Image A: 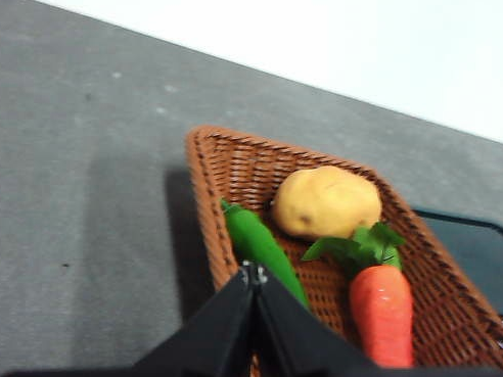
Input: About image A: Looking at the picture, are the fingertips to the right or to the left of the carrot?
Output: left
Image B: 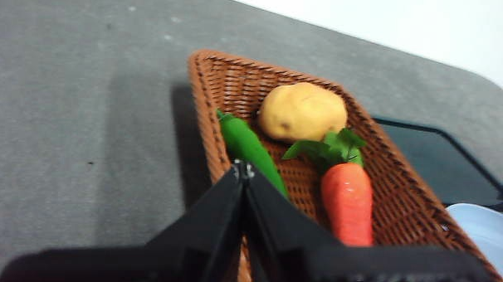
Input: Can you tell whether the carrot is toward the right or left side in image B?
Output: right
